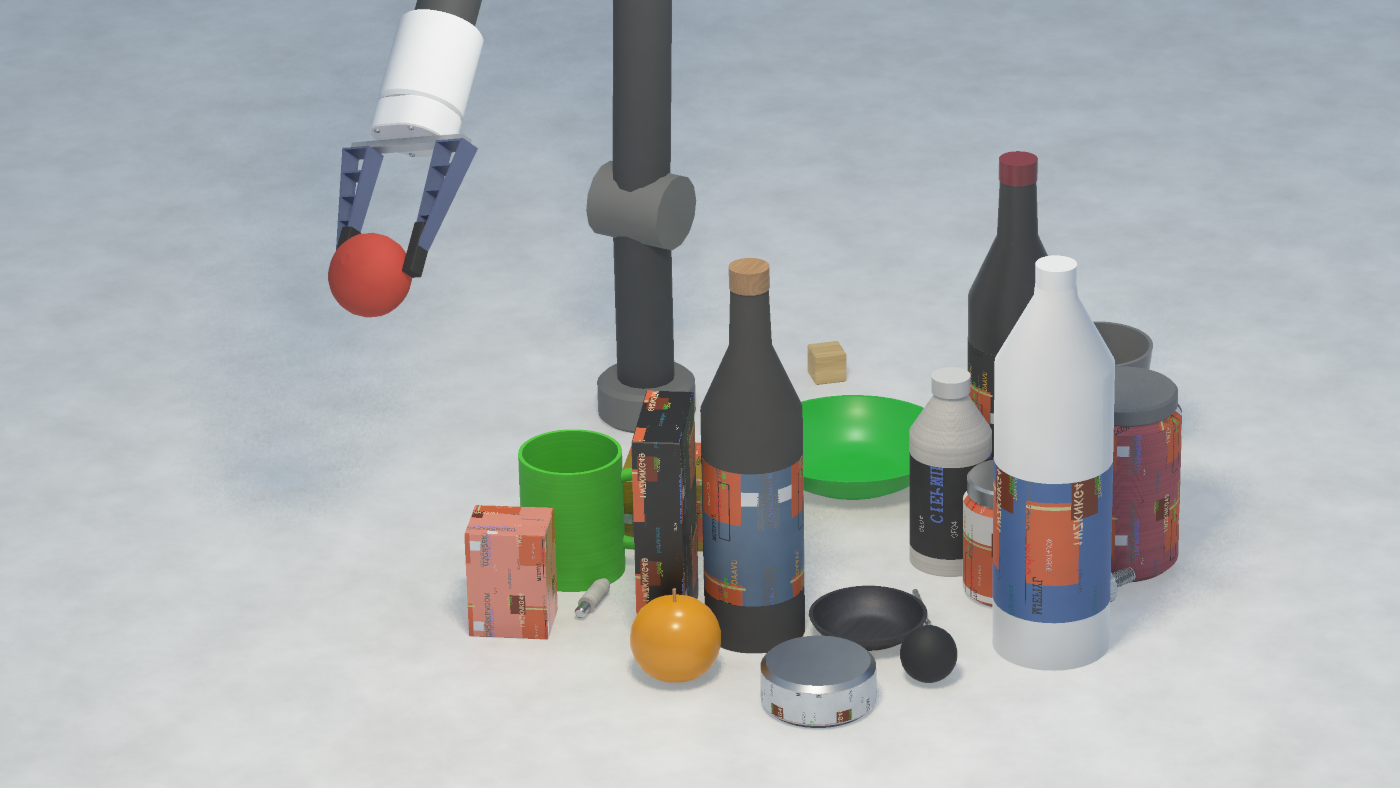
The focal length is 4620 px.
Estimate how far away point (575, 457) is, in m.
3.596
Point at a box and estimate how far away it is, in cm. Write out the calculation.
Position in the image: (511, 572)
Opposite edges: (508, 506), (513, 637)
Size in the image = √((513 - 508)² + (637 - 506)²) = 131 px
Real size ≈ 9.9 cm
Depth = focal length · real size / size in the image = 4620 · 9.9 / 131 = 349.1 cm
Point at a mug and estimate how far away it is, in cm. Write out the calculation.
Position in the image: (579, 502)
Opposite edges: (573, 429), (578, 591)
Size in the image = √((578 - 573)² + (591 - 429)²) = 162 px
Real size ≈ 12.9 cm
Depth = focal length · real size / size in the image = 4620 · 12.9 / 162 = 367.9 cm
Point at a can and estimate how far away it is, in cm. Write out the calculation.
Position in the image: (818, 681)
Opposite edges: (761, 682), (875, 682)
Size in the image = 875 - 761 = 114 px
Real size ≈ 8.3 cm
Depth = focal length · real size / size in the image = 4620 · 8.3 / 114 = 336.4 cm
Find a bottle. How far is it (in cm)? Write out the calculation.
Position in the image: (943, 471)
Opposite edges: (950, 367), (950, 576)
Size in the image = 576 - 367 = 209 px
Real size ≈ 16.6 cm
Depth = focal length · real size / size in the image = 4620 · 16.6 / 209 = 366.9 cm
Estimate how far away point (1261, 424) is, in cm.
380.5
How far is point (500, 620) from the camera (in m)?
3.488
